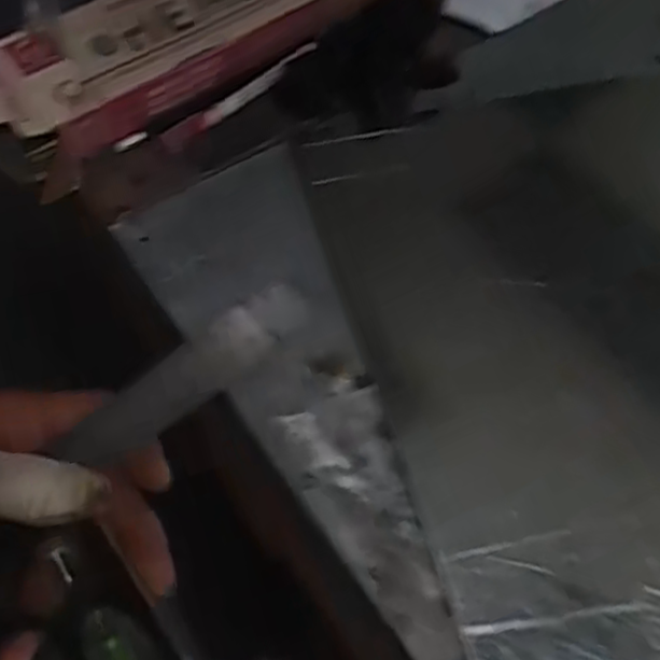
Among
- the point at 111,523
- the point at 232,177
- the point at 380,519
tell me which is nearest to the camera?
the point at 111,523

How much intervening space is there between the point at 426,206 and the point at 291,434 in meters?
0.163

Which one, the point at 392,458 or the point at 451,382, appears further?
the point at 451,382

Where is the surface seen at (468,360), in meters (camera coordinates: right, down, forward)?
(0.073, 0.015, 0.427)

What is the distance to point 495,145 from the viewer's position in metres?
0.475

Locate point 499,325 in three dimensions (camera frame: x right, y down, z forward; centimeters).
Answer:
(9.1, -0.3, 43.7)

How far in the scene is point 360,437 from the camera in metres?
0.383

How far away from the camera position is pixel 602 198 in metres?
0.462

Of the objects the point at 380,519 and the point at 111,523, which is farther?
the point at 380,519

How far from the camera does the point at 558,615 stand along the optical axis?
341mm

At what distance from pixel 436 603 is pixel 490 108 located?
12.10 inches

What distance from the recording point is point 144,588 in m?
0.281

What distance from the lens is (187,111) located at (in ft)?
1.629

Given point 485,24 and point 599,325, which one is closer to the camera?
point 599,325

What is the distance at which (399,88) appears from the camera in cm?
51.3

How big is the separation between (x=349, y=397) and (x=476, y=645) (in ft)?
0.398

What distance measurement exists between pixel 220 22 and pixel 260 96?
5.5 cm

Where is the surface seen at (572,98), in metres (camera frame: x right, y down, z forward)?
(0.155, -0.150, 0.509)

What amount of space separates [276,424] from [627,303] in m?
0.205

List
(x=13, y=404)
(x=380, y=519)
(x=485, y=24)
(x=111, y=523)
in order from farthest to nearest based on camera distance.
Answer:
(x=485, y=24)
(x=380, y=519)
(x=13, y=404)
(x=111, y=523)

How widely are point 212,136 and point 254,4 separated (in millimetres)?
99

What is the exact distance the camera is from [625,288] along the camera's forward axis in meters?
0.444

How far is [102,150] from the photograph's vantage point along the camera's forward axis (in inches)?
18.98
